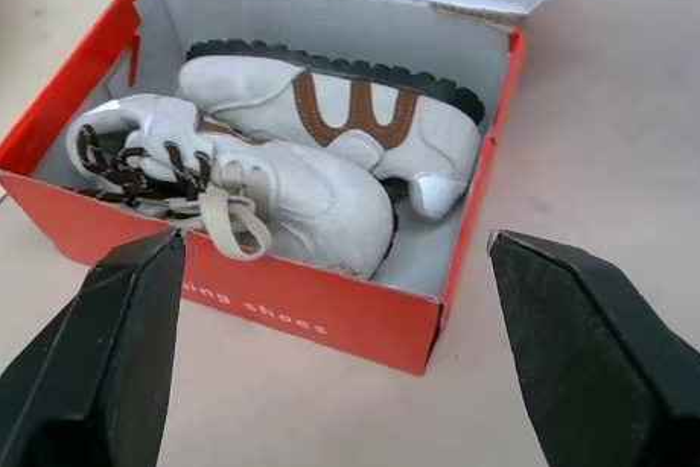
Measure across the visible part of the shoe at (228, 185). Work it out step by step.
Real size: about 16.1 cm
Edges: (69, 128), (390, 245)
Apparent size = sqrt((390 - 69)^2 + (245 - 128)^2) = 342 px
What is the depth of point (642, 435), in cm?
6.3
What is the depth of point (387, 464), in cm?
25.3
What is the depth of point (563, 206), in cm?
31.0
